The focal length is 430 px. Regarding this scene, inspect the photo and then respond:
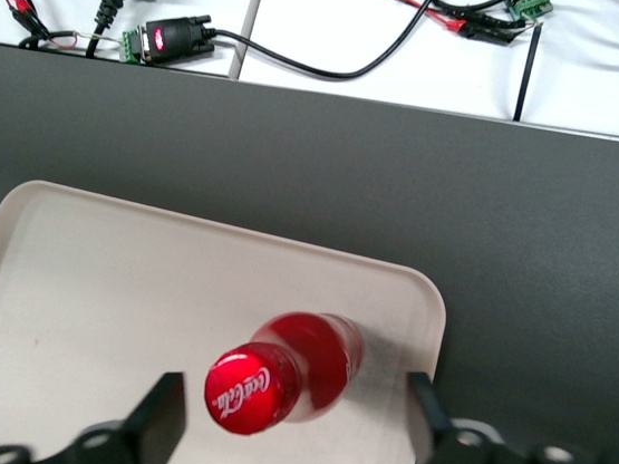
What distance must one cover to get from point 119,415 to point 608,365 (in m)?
0.35

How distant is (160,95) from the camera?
0.38 meters

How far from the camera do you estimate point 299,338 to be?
0.19 meters

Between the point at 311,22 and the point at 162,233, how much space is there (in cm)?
22.3

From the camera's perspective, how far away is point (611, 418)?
272 millimetres

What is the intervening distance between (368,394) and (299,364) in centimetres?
14.8

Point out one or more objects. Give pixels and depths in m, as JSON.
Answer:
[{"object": "bottle", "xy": [290, 377], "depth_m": 0.143}, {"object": "tray", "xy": [100, 295], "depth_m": 0.351}]

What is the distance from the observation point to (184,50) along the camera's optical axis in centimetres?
38.1

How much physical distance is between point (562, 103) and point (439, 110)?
0.09 m

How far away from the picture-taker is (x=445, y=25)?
356 millimetres

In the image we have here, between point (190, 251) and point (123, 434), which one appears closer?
point (123, 434)

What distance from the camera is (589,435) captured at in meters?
0.27

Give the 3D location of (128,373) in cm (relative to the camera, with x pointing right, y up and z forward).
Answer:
(-14.1, -11.0, 33.3)

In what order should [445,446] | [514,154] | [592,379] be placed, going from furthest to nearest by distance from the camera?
[514,154]
[592,379]
[445,446]

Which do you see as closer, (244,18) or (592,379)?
(592,379)

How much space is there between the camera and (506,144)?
0.32 m

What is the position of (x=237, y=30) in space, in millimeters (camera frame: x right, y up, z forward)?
(-65, 181, 388)

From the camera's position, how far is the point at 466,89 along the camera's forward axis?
0.34 m
